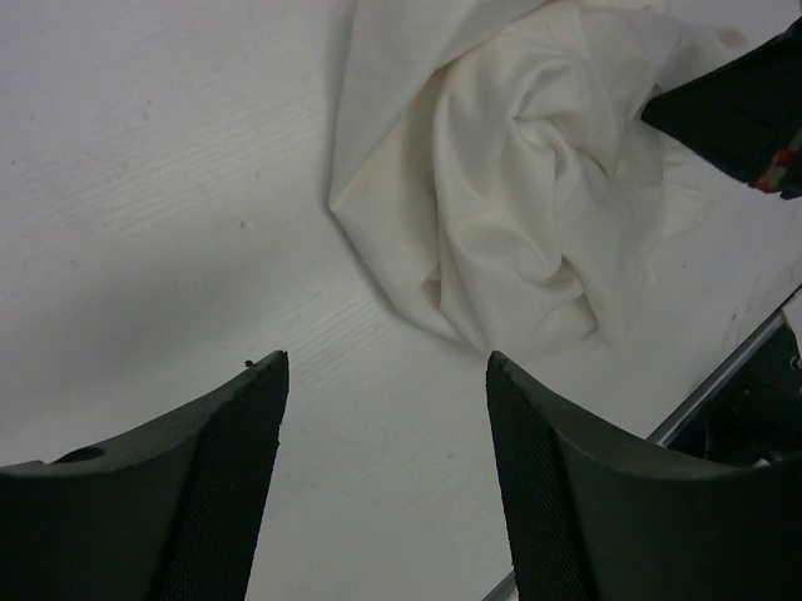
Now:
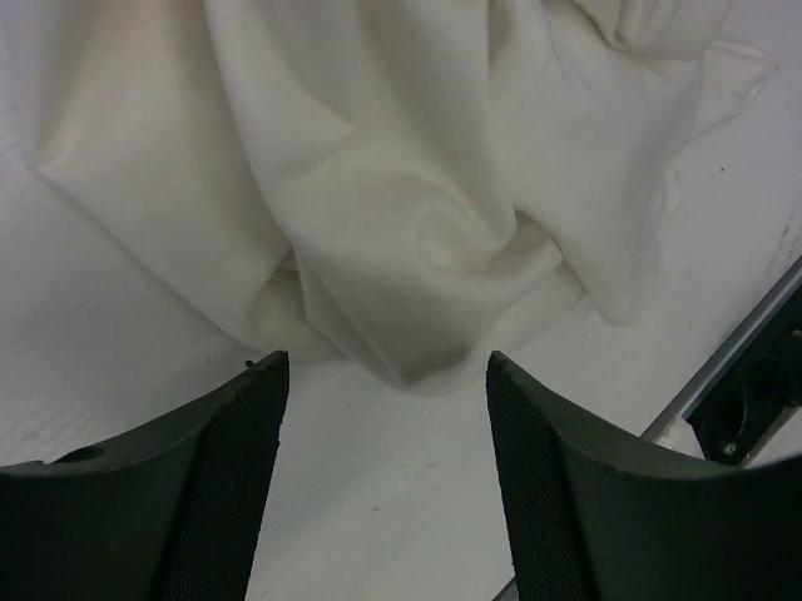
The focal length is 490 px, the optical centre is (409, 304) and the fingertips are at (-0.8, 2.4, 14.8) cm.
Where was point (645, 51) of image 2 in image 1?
[629, 186]
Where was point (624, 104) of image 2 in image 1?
[618, 210]
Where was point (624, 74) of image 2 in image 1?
[618, 195]
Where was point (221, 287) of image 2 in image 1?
[401, 280]
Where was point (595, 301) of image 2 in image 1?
[602, 332]
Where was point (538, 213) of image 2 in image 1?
[572, 259]
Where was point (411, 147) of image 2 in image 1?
[513, 217]
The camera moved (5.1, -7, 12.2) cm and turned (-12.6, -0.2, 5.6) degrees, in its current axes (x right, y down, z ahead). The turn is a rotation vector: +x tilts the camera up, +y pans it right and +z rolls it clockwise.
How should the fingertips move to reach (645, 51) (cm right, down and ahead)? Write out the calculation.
Same point in image 1: (629, 186)
Lens distortion: small
Corrected for the turn = (629, 186) rotated by (12.6, 0.2, -5.6) degrees = (631, 39)
Shift in x = 631 - 645 = -14 px
Pixels from centre = 631 - 409 = 222 px
Depth = (focal length · move right - pixels from centre · move ahead) / shift = (490 · 5.1 - 222 · 12.2) / (-14) = (2499 - 2708.4) / (-14) = -209.4 / (-14) = 15.0 cm
Right of the camera ≈ 7.4 cm
Down from the camera ≈ -7.8 cm
From the fingertips = (right, down, depth) - fingertips = (7.4, -7.8, 15.0) - (-0.8, 2.4, 14.8) = (8.2, -10.2, 0.2) cm
Is that point where the fingertips would close? no
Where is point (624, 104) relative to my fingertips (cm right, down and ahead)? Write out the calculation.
Same point in image 1: (618, 210)
Lens distortion: small
Corrected for the turn = (618, 210) rotated by (12.6, 0.2, -5.6) degrees = (619, 69)
Shift in y = 69 - 104 = -35 px
Pixels from centre = 69 - 304 = -235 px
Depth = (focal length · move down - pixels from centre · move ahead) / shift = (490 · (-7) - (-235) · 12.2) / (-35) = (-3430 - (-2867)) / (-35) = -563 / (-35) = 16.1 cm
Right of the camera = (x - centre x) · depth / focal length = (624 - 409) · 16.1 / 490 = 7.1 cm
Down from the camera = (y - centre y) · depth / focal length = (104 - 304) · 16.1 / 490 = -6.6 cm
From the fingertips = (right, down, depth) - fingertips = (7.1, -6.6, 16.1) - (-0.8, 2.4, 14.8) = (7.9, -9.0, 1.3) cm
Is that point where the fingertips would close? no
